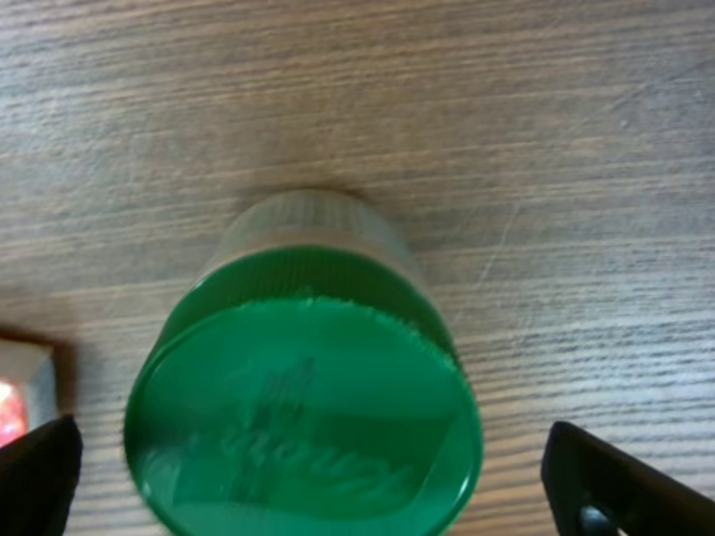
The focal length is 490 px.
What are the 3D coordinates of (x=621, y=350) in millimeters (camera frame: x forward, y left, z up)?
(181, -94, -30)

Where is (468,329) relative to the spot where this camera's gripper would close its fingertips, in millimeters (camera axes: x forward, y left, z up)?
(80, -48, 13)

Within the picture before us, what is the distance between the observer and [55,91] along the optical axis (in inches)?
5.40

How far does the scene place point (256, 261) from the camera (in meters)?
0.09

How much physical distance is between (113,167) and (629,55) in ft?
0.52

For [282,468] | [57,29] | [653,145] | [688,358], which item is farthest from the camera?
[688,358]

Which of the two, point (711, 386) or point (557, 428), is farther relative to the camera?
point (711, 386)

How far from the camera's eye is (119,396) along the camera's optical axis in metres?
0.18

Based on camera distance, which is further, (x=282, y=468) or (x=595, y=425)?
(x=595, y=425)

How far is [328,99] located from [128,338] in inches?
4.29

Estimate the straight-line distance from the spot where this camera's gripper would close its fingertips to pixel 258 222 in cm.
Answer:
6.0

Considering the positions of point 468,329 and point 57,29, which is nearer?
point 57,29

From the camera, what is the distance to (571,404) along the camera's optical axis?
0.19 meters

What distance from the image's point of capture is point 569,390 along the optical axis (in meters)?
0.19

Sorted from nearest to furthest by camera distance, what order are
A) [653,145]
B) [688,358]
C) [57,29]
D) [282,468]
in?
[282,468] → [57,29] → [653,145] → [688,358]

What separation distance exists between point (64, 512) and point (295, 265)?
0.209 feet

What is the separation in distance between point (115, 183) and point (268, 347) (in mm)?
103

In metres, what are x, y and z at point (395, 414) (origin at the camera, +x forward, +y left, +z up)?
(0.084, -0.006, -0.025)

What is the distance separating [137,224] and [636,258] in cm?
16.6

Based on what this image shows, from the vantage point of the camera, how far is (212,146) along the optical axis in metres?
0.15

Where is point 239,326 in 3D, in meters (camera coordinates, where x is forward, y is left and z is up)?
(0.076, 0.019, -0.009)

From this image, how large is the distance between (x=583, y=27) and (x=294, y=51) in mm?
82

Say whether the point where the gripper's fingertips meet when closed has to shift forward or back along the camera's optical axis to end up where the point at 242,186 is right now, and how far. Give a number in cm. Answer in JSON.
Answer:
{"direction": "forward", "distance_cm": 5.7}

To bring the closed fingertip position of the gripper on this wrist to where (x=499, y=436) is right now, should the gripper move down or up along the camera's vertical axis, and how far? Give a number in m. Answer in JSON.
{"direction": "down", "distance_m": 0.031}

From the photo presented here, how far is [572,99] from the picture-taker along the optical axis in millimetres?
149

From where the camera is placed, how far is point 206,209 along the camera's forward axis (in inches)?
6.03

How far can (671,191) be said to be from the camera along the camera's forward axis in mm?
161
